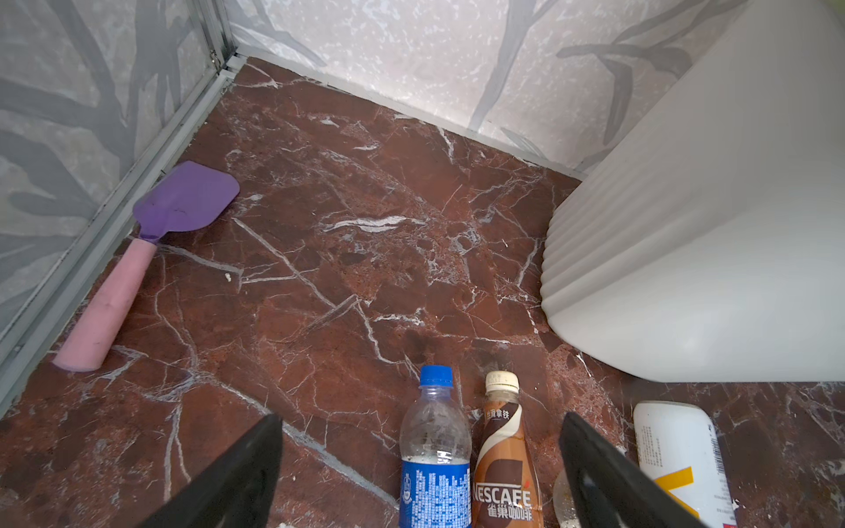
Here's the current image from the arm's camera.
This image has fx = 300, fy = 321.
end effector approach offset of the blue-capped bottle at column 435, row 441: 8.8 centimetres
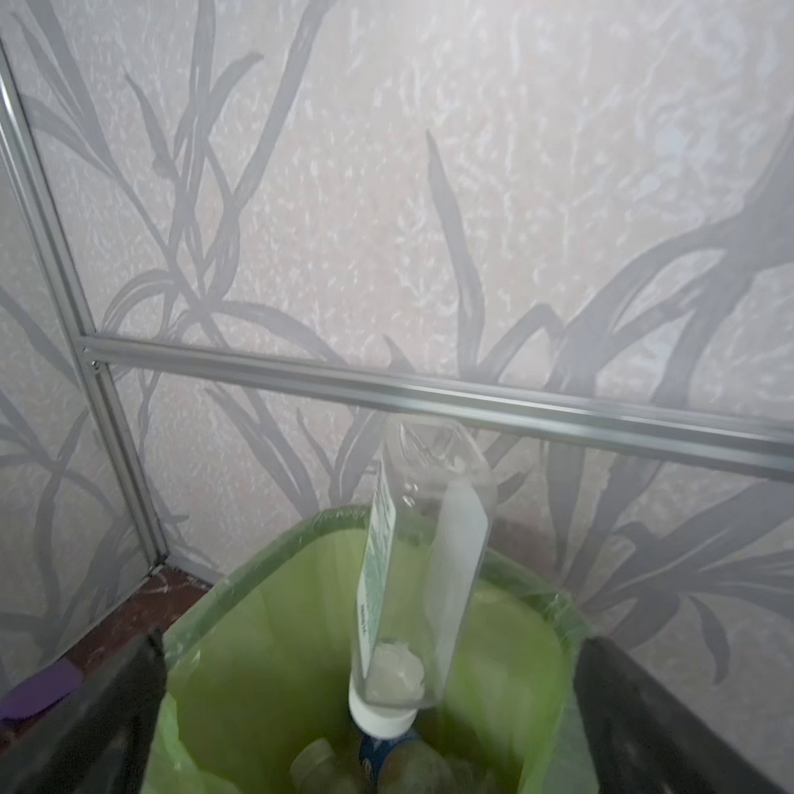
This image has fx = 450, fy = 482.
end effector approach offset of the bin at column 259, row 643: 18.3 centimetres
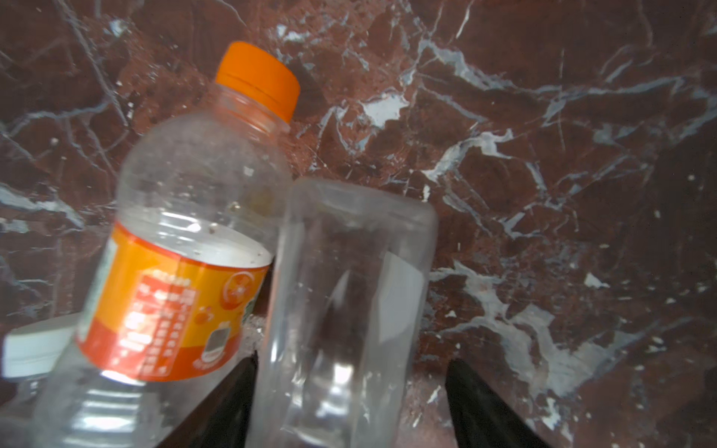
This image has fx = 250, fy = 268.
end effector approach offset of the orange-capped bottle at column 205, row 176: 2.3 centimetres
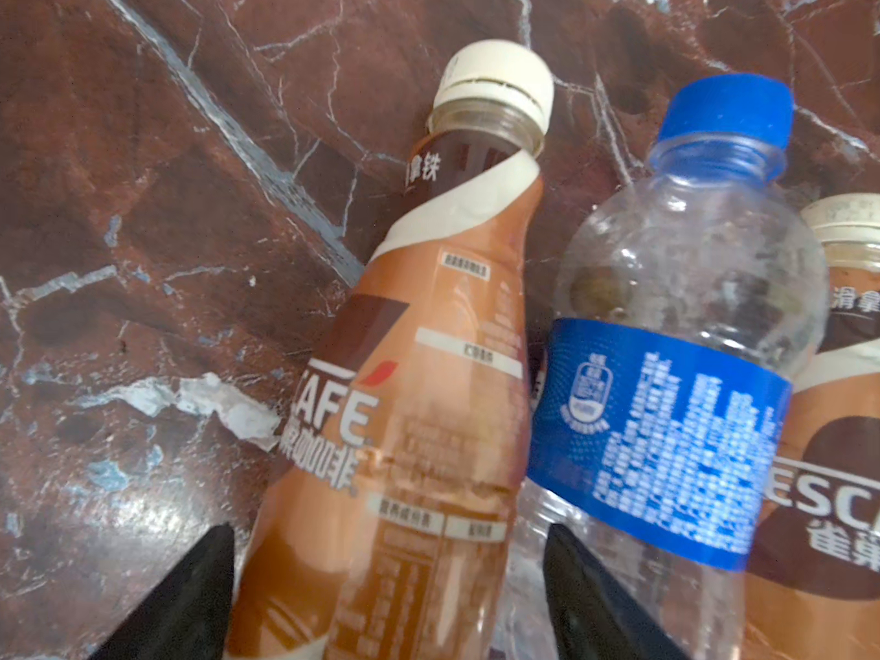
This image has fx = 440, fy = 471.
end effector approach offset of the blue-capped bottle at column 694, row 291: 2.7 centimetres
